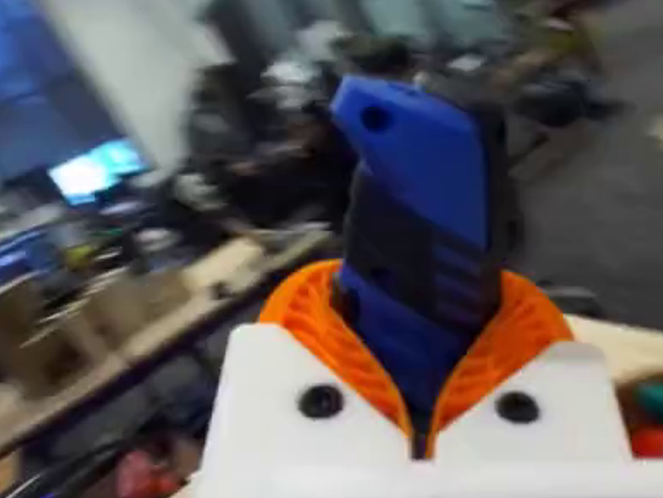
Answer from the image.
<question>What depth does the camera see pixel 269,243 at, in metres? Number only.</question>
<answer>2.522</answer>
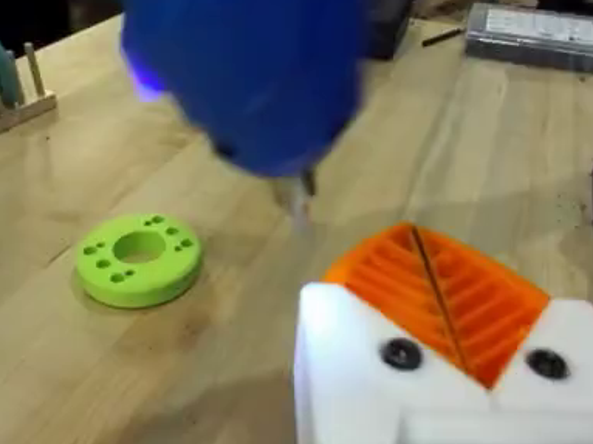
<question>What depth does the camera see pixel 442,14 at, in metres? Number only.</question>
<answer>1.070</answer>
